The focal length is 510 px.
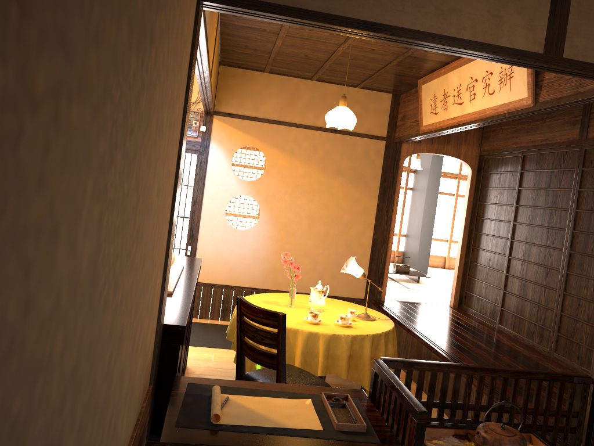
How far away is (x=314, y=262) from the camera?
20.9 ft

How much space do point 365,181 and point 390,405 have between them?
4.42 meters

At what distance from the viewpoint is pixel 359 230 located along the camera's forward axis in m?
6.44

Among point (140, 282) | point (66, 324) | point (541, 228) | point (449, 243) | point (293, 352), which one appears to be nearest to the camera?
point (66, 324)

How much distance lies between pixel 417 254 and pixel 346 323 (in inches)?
260

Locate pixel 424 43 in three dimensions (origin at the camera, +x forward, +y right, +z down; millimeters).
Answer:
(2439, 607, -778)

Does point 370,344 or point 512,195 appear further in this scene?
point 512,195

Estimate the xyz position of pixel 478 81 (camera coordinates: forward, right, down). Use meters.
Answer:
(4.29, 1.51, -1.06)

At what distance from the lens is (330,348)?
3.68 meters

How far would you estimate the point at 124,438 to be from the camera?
1.59m

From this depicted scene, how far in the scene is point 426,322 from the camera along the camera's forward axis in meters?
5.61

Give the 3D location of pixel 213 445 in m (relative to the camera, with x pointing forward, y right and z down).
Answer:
(1.75, -0.28, 0.81)

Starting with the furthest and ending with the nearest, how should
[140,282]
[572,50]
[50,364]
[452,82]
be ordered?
1. [452,82]
2. [572,50]
3. [140,282]
4. [50,364]

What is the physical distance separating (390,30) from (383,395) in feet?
5.42

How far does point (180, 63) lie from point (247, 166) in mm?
8588

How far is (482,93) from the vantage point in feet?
13.9

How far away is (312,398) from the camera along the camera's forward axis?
225 centimetres

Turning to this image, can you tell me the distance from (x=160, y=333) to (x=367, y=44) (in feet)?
10.8

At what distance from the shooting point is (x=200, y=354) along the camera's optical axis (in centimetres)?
494

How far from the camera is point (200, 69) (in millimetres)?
3734

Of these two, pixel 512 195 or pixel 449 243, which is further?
pixel 449 243

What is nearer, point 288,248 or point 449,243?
point 288,248

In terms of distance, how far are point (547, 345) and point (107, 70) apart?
5142 mm
